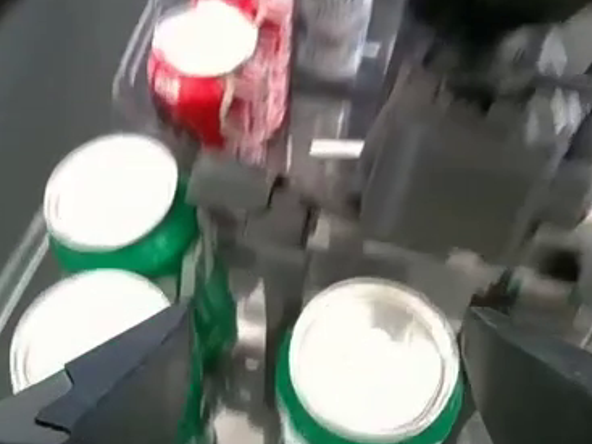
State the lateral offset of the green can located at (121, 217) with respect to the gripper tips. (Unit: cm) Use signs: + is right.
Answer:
-7.3
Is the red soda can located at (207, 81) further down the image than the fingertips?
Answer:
no
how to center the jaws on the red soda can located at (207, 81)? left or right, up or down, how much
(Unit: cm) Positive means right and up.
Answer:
[-4.9, 4.1]
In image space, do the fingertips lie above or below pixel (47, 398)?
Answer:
above
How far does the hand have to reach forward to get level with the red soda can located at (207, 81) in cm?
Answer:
17.9
